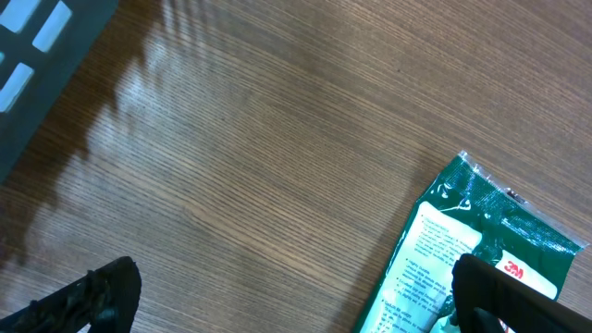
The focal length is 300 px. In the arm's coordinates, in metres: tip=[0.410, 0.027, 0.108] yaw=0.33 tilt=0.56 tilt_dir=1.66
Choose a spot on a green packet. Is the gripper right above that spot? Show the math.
Green packet: pixel (472, 217)
Going straight down, the gripper lands at: (270, 228)
Error right in the image ≈ 0.154 m
Error up in the image ≈ 0.008 m
Image right, in the arm's axes = (cos(yaw), sin(yaw)) = (cos(0.33), sin(0.33)) = (0.946, 0.324)
Image up, in the arm's axes = (-sin(yaw), cos(yaw)) = (-0.324, 0.946)
Move = error right × image right + error up × image up = 0.154 × (0.946, 0.324) + 0.008 × (-0.324, 0.946) = (0.143, 0.057) m
Goal = tip + move = (0.410, 0.027) + (0.143, 0.057) = (0.553, 0.084) m
Distance to move = √(0.143² + 0.057²) = 0.154 m
Lined up (within 0.02 m)? 0.154 ≥ 0.02, so no
